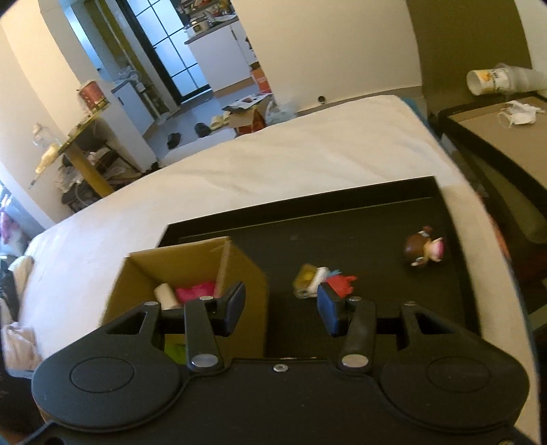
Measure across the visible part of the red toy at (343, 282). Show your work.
Real size ~ 2.4 cm
Endpoints: (334, 274), (353, 291)
Size in pixels = sqrt((353 - 334)**2 + (291 - 274)**2) = 25 px
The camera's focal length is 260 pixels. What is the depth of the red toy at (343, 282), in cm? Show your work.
Distance from the camera = focal length * real size / size in pixels = 260 * 2.4 / 25 = 25.0 cm
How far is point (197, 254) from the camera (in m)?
0.233
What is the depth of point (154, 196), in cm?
53.3
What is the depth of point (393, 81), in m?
1.175
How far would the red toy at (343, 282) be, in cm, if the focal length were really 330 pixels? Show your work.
Distance from the camera = focal length * real size / size in pixels = 330 * 2.4 / 25 = 31.7 cm
